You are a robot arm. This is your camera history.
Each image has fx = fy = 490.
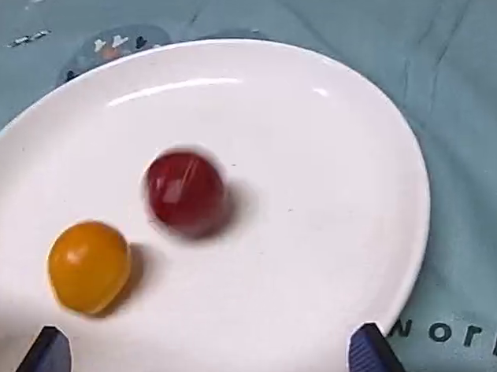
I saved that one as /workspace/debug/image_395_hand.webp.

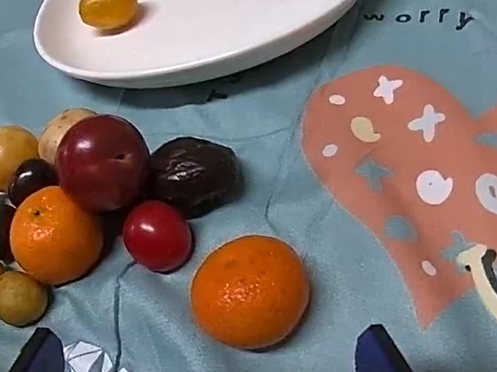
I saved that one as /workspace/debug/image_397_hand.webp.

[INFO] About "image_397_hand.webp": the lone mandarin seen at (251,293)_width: 4.3 cm.
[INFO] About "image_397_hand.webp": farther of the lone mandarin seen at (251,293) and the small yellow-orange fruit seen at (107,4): The small yellow-orange fruit.
